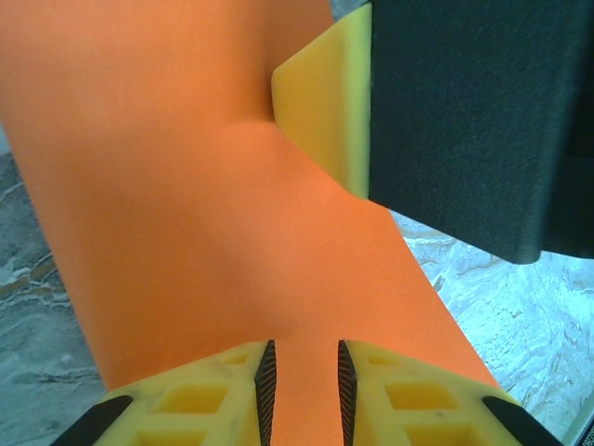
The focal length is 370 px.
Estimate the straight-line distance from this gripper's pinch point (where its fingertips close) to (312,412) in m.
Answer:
0.037

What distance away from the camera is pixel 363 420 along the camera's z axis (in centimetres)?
6.0

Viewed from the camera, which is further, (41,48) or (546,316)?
(546,316)

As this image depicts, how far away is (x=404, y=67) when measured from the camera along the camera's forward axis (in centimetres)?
6.1

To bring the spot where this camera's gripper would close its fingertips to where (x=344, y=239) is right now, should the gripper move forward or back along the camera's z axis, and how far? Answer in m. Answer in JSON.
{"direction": "forward", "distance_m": 0.026}

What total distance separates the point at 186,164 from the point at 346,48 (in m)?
0.045

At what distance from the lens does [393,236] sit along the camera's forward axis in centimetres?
13.3

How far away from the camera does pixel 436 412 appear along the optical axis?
57 mm

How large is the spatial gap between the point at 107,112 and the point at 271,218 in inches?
1.85

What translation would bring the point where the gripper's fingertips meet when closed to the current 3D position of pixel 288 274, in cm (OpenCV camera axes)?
(-0.5, -2.0, 1.4)

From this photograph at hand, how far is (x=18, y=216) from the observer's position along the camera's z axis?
71mm

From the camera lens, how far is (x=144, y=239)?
0.271 ft

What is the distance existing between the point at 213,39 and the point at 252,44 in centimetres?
1.1

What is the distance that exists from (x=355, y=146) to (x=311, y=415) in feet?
0.302

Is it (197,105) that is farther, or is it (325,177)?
(325,177)

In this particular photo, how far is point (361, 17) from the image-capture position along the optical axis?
61 mm

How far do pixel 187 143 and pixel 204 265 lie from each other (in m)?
0.030

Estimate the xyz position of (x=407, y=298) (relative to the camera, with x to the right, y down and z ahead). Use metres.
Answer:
(0.042, 0.029, 0.142)

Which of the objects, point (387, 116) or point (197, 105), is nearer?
point (387, 116)

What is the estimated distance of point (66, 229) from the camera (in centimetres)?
7.4

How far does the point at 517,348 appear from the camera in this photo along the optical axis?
0.217m

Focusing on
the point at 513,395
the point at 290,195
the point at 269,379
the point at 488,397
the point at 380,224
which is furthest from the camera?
the point at 513,395

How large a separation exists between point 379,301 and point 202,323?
6.6cm

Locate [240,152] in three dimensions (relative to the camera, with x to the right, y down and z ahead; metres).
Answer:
(-0.016, -0.018, 0.095)

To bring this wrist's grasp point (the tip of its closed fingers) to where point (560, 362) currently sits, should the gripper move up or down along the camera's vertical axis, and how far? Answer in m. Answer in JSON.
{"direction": "down", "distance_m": 0.067}

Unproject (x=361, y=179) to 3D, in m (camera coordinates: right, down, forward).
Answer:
(0.012, -0.009, 0.074)

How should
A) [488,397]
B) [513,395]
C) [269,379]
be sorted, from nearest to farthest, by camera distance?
1. [488,397]
2. [269,379]
3. [513,395]
